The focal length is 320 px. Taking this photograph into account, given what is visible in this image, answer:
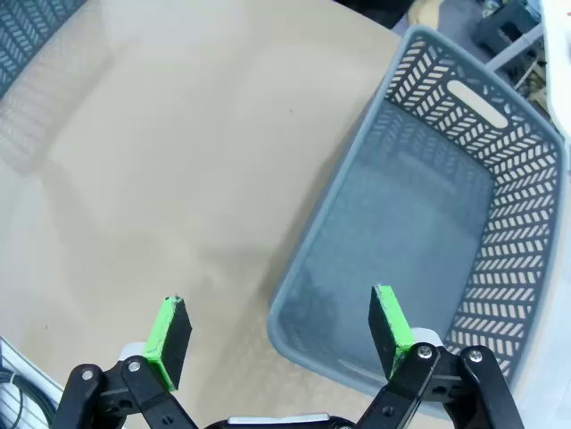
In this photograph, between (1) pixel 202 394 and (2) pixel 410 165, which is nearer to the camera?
(1) pixel 202 394

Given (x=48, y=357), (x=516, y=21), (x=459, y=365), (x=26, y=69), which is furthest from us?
(x=516, y=21)

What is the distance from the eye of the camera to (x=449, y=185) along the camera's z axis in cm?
35.6

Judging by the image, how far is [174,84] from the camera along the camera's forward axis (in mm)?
332

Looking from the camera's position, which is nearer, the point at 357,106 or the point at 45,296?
the point at 45,296

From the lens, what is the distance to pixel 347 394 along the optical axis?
30.5 centimetres

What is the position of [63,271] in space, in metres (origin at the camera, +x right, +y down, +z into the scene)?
(-0.233, 0.049, 0.283)

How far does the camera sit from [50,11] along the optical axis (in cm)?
28.4

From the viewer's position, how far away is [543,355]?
346 mm

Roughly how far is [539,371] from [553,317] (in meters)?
0.084

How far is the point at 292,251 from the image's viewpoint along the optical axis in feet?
1.052

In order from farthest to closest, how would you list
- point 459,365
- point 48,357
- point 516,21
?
point 516,21, point 48,357, point 459,365

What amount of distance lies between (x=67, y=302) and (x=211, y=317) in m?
0.158

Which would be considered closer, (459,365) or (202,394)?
(459,365)

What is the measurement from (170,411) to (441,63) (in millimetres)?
343

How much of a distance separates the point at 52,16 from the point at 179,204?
1.128 feet

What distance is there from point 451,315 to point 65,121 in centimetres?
50.2

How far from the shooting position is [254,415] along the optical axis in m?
0.289

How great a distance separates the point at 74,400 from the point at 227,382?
248 mm

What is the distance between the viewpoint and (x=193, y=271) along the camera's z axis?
304mm

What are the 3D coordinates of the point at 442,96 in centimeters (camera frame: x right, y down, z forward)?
(17.2, -14.0, 31.1)

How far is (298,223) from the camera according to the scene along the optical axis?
326 millimetres

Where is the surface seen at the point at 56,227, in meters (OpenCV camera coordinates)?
(-0.246, 0.003, 0.289)
